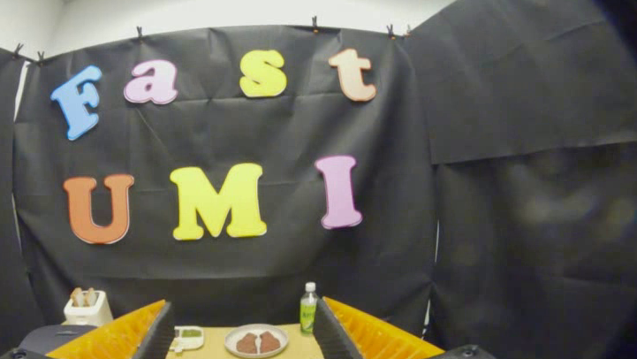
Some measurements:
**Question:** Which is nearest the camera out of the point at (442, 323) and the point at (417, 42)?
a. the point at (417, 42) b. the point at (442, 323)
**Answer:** b.

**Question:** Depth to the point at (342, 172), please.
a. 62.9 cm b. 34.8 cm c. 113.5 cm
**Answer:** c.

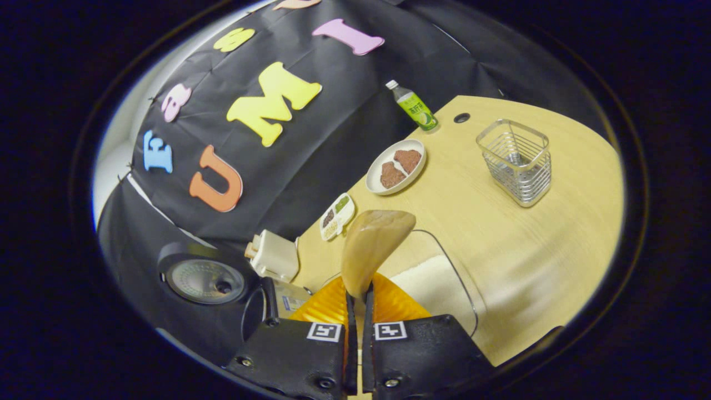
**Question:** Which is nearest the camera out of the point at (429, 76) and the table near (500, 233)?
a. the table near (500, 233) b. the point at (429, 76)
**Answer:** a.

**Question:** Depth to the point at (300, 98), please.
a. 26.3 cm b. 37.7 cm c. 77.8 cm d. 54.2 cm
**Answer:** d.

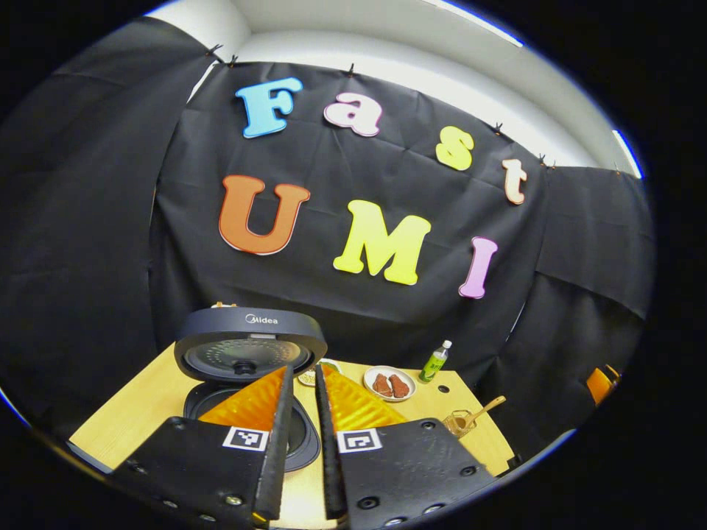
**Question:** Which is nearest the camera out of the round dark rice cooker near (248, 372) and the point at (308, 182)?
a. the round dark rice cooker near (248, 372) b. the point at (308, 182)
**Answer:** a.

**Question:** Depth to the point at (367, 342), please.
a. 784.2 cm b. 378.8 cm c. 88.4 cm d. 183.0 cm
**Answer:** c.

